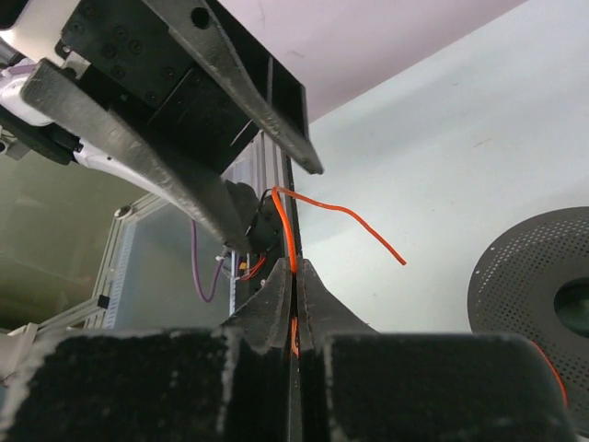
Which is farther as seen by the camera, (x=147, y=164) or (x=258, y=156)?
(x=258, y=156)

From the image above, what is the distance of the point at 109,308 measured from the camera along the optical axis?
835 millimetres

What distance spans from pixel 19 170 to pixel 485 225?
1.449 meters

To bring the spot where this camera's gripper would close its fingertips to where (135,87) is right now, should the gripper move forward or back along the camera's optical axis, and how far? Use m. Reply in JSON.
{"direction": "forward", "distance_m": 0.029}

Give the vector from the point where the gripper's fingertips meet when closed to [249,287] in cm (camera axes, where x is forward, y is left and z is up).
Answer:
(47.2, 8.3, -9.4)

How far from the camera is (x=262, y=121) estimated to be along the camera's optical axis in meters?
0.145

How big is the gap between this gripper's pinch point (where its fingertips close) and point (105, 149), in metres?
0.103

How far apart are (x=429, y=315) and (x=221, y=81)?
0.388 meters

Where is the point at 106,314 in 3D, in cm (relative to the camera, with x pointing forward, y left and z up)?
(82.5, 44.5, -21.1)

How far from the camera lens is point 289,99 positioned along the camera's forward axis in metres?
0.187

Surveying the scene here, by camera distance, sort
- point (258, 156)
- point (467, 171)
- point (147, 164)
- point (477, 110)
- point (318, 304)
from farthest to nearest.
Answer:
point (258, 156) > point (477, 110) > point (467, 171) > point (147, 164) > point (318, 304)

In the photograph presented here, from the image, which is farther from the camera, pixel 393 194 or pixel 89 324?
pixel 89 324

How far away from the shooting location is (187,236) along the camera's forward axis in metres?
0.813

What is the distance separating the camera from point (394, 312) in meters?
0.466

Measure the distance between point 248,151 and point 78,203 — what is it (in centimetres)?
93.9

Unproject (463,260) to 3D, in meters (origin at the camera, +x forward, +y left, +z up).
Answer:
(0.449, -0.206, -0.046)

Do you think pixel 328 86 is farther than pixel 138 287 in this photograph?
No

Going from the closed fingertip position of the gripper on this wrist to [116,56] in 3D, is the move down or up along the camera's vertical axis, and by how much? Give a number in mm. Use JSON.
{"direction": "up", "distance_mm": 96}

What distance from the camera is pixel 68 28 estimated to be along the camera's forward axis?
159mm

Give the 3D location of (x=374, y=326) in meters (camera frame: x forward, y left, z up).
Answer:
(0.471, -0.099, -0.135)

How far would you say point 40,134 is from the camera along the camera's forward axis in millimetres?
442

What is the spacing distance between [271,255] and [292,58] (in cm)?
39.1

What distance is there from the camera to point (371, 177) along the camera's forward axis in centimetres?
59.8

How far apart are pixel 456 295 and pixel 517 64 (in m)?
0.378

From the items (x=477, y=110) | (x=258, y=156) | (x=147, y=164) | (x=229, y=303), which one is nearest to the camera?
(x=147, y=164)

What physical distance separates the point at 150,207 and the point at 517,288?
2.886ft

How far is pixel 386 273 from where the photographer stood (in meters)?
0.498
